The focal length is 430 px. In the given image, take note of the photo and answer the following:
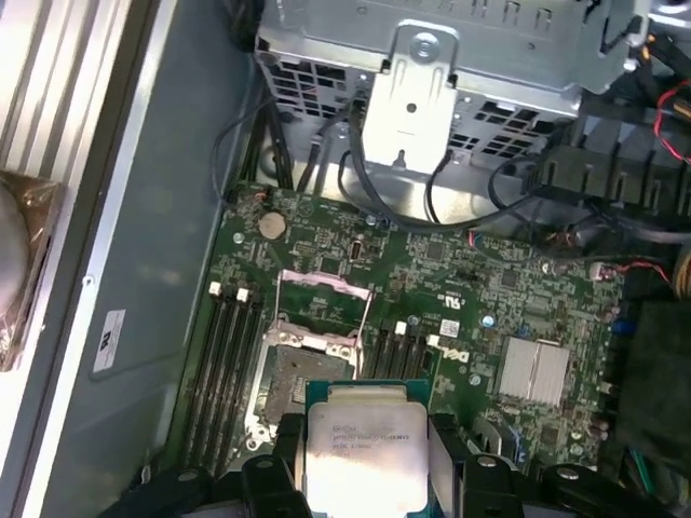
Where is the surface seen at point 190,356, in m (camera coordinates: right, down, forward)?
(-0.113, 0.069, 0.317)

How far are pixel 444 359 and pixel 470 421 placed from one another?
4.8 cm

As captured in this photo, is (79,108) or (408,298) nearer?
(408,298)

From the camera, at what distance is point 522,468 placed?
30.9 centimetres

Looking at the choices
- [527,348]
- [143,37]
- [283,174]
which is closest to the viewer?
[143,37]

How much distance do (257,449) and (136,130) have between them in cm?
23.6

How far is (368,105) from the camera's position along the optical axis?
24.7 centimetres

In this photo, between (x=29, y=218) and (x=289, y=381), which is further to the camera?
(x=29, y=218)

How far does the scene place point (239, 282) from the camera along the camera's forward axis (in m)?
0.321

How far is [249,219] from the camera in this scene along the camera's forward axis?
0.325 meters

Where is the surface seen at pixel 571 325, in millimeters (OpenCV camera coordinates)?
(169, 46, 315)

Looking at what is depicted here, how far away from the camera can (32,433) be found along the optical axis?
0.556 feet

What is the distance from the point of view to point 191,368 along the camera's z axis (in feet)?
1.041

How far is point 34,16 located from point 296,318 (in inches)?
13.67

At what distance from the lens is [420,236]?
0.322m

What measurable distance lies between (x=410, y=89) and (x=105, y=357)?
0.218 meters

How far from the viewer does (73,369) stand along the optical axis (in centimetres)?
17.2
